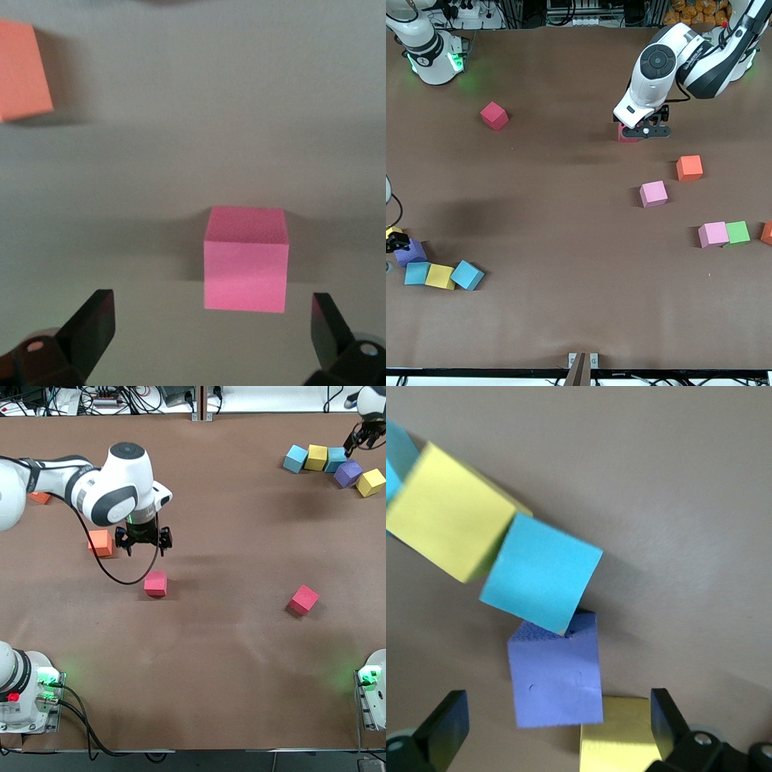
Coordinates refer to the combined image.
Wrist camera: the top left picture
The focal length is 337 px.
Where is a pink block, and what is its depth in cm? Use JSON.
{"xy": [246, 259], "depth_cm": 23.2}
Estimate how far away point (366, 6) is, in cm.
23.0
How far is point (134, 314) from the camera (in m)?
0.327
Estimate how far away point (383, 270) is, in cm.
29.9
